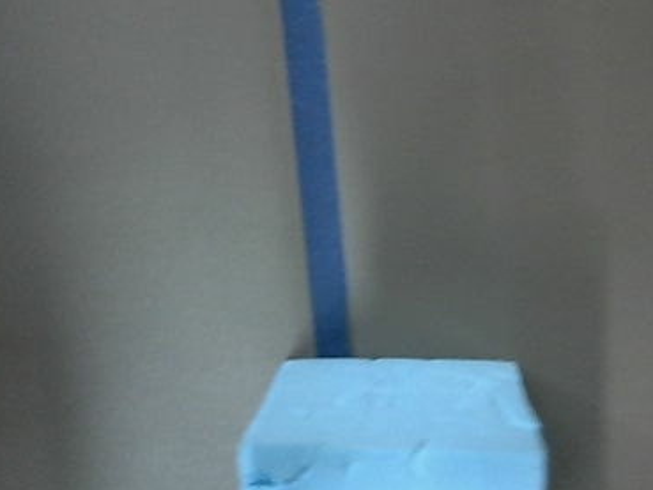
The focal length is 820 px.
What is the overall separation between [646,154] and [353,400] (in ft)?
0.306

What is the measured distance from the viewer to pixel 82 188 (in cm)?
21.9

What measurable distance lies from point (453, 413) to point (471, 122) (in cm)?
7.2

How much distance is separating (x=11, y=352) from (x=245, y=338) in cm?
6.3

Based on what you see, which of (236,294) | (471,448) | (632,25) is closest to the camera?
(471,448)

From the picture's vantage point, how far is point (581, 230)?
0.202m

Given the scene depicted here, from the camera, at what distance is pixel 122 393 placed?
0.227 metres

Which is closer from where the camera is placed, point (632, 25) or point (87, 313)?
point (632, 25)

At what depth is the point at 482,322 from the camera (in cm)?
20.9

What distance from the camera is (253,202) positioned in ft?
0.698

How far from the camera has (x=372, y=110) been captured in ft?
0.671

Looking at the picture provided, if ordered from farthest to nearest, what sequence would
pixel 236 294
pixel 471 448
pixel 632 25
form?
1. pixel 236 294
2. pixel 632 25
3. pixel 471 448

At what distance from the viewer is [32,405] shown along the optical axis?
23.1cm

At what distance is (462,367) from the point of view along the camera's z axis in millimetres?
206

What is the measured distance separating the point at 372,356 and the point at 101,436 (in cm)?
7.7

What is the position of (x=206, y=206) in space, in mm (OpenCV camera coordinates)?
(-31, -10, 215)

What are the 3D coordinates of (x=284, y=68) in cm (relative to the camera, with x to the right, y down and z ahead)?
(-1.0, -4.4, 20.6)

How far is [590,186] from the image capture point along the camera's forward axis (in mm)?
200

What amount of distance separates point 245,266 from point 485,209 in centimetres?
6.4

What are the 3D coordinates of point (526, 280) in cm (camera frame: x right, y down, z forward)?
(5.1, 0.9, 20.6)

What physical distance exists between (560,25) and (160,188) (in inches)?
4.25

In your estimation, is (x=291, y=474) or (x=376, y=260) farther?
(x=376, y=260)

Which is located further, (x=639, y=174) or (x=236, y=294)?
(x=236, y=294)
